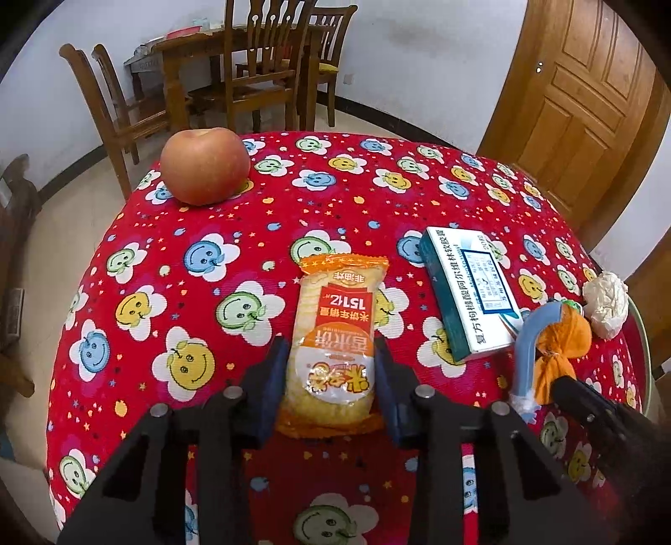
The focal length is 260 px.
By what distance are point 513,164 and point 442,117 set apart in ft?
1.904

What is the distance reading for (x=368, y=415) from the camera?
9.7 centimetres

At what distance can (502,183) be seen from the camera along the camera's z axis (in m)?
0.273

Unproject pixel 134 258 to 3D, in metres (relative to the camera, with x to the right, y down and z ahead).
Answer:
(-0.146, -0.014, 0.149)

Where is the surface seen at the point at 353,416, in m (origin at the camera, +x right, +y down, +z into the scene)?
(0.009, 0.057, 0.095)

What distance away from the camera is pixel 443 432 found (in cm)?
5.8

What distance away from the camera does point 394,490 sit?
0.089m

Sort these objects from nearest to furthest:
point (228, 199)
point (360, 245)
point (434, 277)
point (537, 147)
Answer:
point (434, 277)
point (360, 245)
point (228, 199)
point (537, 147)

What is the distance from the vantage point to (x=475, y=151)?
130.8cm

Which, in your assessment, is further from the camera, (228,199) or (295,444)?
(228,199)

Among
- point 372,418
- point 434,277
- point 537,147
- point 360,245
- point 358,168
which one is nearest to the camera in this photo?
point 372,418

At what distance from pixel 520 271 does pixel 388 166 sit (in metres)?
0.164

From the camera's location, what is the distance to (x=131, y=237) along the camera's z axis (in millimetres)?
161

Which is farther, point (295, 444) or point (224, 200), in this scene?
point (224, 200)

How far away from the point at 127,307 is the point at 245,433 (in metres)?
0.125

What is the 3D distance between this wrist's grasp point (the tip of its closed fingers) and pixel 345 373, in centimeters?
3.0

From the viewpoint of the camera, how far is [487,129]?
113.1cm

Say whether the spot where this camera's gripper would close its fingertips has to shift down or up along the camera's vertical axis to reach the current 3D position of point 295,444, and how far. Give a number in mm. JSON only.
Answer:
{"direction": "down", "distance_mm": 42}

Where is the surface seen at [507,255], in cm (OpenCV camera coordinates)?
(15.2, -2.0, 18.7)

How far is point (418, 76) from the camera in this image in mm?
1225

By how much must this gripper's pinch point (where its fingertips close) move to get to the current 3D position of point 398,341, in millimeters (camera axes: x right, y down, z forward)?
(36, 0, 5)

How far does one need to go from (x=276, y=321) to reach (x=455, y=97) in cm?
171.7

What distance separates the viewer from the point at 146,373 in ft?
0.349

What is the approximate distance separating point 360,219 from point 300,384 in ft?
0.429

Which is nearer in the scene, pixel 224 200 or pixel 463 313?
pixel 463 313

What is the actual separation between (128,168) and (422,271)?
6.189 ft

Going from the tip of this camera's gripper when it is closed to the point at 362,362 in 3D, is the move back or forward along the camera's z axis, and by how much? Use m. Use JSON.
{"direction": "back", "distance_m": 0.026}
